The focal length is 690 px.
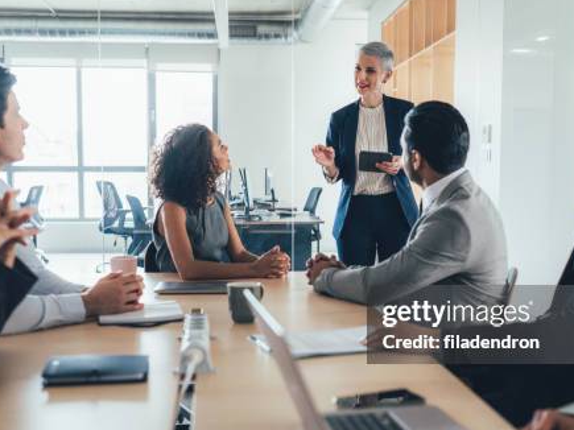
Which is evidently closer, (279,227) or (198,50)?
(279,227)

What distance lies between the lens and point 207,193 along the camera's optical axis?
9.62ft

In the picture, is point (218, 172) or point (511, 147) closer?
point (218, 172)

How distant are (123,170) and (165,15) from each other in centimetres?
176

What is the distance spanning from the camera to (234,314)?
1932 mm

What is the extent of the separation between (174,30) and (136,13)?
403 millimetres

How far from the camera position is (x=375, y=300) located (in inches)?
84.4

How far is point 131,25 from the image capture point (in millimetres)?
6664

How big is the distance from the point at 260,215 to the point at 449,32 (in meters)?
2.26

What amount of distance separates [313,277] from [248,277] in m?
0.37

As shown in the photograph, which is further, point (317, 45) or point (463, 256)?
point (317, 45)

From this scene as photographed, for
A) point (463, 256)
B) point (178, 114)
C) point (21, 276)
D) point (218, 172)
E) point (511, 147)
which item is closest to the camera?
point (21, 276)

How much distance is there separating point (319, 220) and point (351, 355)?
4.15 m

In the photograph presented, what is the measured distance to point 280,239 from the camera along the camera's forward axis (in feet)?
17.9

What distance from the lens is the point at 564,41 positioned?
16.2 feet

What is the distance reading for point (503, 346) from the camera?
1778mm

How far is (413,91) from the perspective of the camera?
7.04 m

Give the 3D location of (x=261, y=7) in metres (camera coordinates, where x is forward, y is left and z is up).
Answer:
(7.35, 0.26, 2.19)

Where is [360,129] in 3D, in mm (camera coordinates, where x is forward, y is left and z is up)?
(3796, -405, 465)

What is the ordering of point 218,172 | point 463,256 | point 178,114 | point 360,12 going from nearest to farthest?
point 463,256
point 218,172
point 178,114
point 360,12

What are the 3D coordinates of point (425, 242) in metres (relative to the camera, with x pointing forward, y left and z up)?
(2.02, -0.41, -0.08)

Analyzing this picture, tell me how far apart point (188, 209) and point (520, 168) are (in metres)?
2.94

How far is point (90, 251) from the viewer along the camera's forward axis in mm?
6270
